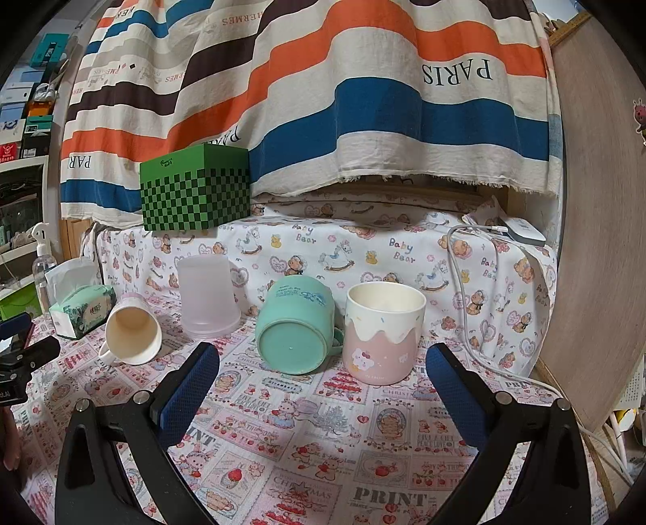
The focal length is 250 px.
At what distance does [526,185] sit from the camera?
0.252 metres

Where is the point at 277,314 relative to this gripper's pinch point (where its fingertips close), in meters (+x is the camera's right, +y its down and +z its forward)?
(-0.046, 0.005, 0.109)

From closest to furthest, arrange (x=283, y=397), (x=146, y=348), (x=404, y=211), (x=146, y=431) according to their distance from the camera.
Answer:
(x=146, y=431) → (x=283, y=397) → (x=146, y=348) → (x=404, y=211)

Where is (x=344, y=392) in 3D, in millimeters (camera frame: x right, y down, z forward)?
(21, 125, 237)

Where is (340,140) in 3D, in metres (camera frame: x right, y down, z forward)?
(0.018, -0.138, 0.234)

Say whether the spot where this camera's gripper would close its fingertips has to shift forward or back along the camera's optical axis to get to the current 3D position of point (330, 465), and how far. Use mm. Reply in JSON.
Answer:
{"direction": "forward", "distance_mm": 22}

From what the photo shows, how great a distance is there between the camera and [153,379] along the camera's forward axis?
220mm

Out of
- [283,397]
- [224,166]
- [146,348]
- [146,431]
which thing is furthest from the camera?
[224,166]

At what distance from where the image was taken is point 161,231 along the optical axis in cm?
39.4

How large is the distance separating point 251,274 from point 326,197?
0.615ft

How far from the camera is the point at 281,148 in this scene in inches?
13.12

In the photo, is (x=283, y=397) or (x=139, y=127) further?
(x=139, y=127)

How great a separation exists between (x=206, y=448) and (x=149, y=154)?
22.60 inches

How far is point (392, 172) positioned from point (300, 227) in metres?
0.151

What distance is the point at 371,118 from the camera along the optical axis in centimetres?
21.1

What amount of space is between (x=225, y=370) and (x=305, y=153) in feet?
0.994

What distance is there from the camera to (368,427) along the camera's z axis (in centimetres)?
19.0

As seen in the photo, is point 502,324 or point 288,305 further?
point 502,324

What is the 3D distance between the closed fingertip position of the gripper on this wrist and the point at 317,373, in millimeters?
158

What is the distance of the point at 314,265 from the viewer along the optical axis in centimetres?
34.3

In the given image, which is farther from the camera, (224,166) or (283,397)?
(224,166)

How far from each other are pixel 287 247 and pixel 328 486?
290 millimetres

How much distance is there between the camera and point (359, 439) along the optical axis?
0.177 metres

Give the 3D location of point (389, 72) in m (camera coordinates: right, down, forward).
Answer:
(0.070, -0.214, 0.195)

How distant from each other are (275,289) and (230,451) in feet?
0.598

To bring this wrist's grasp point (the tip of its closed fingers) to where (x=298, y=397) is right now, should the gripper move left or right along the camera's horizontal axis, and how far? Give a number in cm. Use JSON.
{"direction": "left", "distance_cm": 2.6}

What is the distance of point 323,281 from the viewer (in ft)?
1.141
